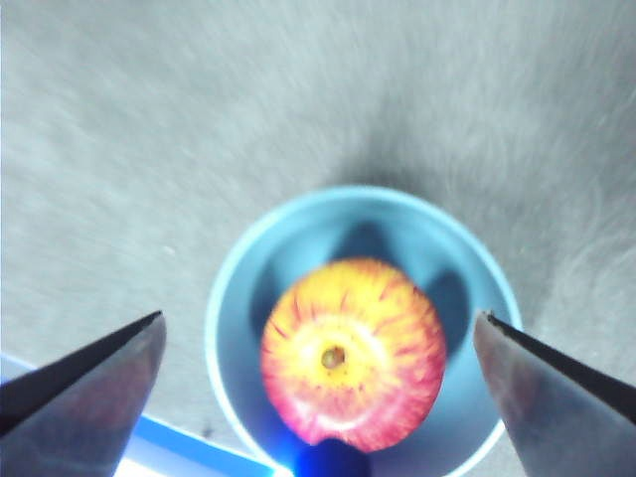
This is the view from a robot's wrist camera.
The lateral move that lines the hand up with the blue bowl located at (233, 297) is 39 mm left.
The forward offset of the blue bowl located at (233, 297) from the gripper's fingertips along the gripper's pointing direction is 51 mm.
